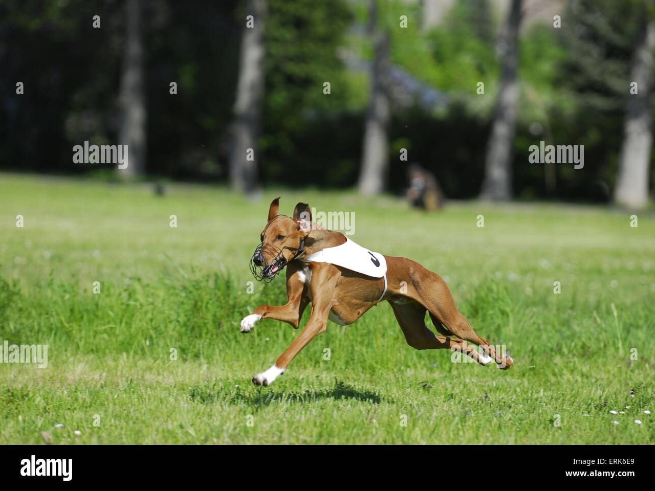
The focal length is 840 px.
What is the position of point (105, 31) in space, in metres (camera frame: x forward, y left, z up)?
(40.53, 10.65, 10.26)

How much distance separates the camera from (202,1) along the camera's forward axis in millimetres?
43531

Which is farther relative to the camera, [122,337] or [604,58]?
[604,58]

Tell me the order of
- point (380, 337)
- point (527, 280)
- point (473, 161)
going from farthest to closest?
1. point (473, 161)
2. point (527, 280)
3. point (380, 337)

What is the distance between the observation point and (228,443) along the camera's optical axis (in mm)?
5008

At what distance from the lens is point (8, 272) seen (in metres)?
10.5

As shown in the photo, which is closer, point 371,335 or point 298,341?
point 298,341

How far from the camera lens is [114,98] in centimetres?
4328

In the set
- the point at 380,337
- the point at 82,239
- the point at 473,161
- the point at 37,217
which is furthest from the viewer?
the point at 473,161

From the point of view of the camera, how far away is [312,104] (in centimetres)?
4612

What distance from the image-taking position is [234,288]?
826 cm

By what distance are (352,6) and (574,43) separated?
13.3 m

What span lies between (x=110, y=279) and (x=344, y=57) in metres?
43.7

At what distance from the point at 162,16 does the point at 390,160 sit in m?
13.2

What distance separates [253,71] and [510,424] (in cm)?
2706

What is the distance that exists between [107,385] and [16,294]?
2.24 metres

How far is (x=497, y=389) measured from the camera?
672 centimetres

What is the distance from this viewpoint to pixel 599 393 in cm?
662

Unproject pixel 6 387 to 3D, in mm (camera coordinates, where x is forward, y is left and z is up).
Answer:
(6242, 2370, -1050)

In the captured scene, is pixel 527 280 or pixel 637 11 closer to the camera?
pixel 527 280

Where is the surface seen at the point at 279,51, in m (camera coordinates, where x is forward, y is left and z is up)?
(45.28, 2.57, 10.39)

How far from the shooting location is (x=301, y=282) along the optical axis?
5480 millimetres

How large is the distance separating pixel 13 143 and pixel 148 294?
36.2m
